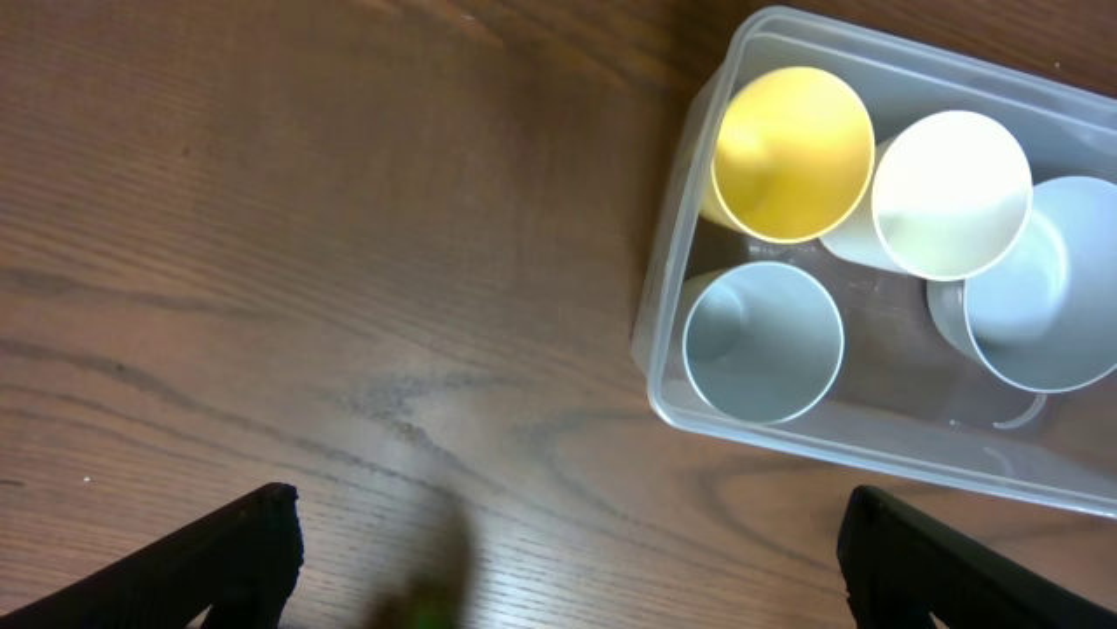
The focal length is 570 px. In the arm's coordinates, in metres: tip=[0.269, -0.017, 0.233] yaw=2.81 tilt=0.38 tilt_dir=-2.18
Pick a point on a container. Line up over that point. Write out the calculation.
Container: at (920, 420)
Where the gripper would land: (516, 333)
Offset right in the picture ≈ 0.261 m
Offset up in the picture ≈ -0.056 m
Picture right, in the arm's axes = (cos(yaw), sin(yaw)) = (cos(2.81), sin(2.81)) = (-0.946, 0.326)
Picture up, in the arm's axes = (-sin(yaw), cos(yaw)) = (-0.326, -0.946)
Move = offset right × picture right + offset up × picture up = 0.261 × (-0.946, 0.326) + (-0.056) × (-0.326, -0.946) = (-0.229, 0.138) m
Goal = tip + move = (0.269, -0.017) + (-0.229, 0.138) = (0.040, 0.121) m
Distance to move = √((-0.229)² + 0.138²) = 0.267 m
Lined up before the move (within 0.02 m)? 0.267 ≥ 0.02, so no
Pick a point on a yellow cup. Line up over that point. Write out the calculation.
Yellow cup: at (796, 145)
Where the gripper would land: (516, 333)
Offset right in the picture ≈ 0.144 m
Offset up in the picture ≈ 0.105 m
Picture right, in the arm's axes = (cos(yaw), sin(yaw)) = (cos(2.81), sin(2.81)) = (-0.946, 0.326)
Picture up, in the arm's axes = (-sin(yaw), cos(yaw)) = (-0.326, -0.946)
Move = offset right × picture right + offset up × picture up = 0.144 × (-0.946, 0.326) + 0.105 × (-0.326, -0.946) = (-0.170, -0.052) m
Goal = tip + move = (0.269, -0.017) + (-0.170, -0.052) = (0.099, -0.069) m
Distance to move = √((-0.170)² + (-0.052)²) = 0.178 m
Lined up before the move (within 0.02 m)? 0.178 ≥ 0.02, so no
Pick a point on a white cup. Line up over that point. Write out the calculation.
White cup: at (932, 228)
Where the gripper would land: (516, 333)
Offset right in the picture ≈ 0.201 m
Offset up in the picture ≈ 0.062 m
Picture right, in the arm's axes = (cos(yaw), sin(yaw)) = (cos(2.81), sin(2.81)) = (-0.946, 0.326)
Picture up, in the arm's axes = (-sin(yaw), cos(yaw)) = (-0.326, -0.946)
Move = offset right × picture right + offset up × picture up = 0.201 × (-0.946, 0.326) + 0.062 × (-0.326, -0.946) = (-0.210, 0.007) m
Goal = tip + move = (0.269, -0.017) + (-0.210, 0.007) = (0.059, -0.010) m
Distance to move = √((-0.210)² + 0.007²) = 0.210 m
Lined up before the move (within 0.02 m)? 0.210 ≥ 0.02, so no
